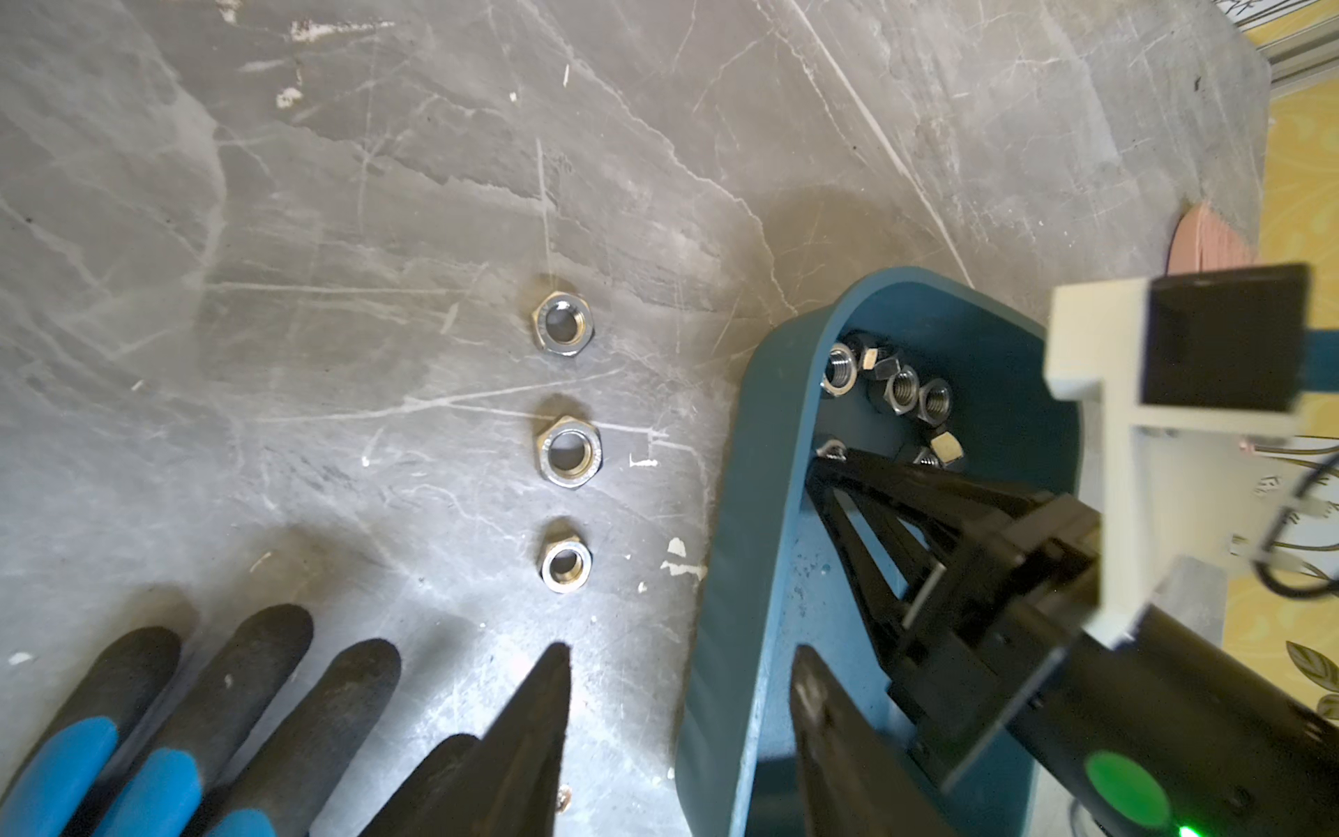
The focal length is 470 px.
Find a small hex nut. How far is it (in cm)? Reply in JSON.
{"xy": [560, 303], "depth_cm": 17.3}
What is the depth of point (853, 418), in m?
0.242
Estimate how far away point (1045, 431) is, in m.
0.228
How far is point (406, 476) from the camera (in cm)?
16.2
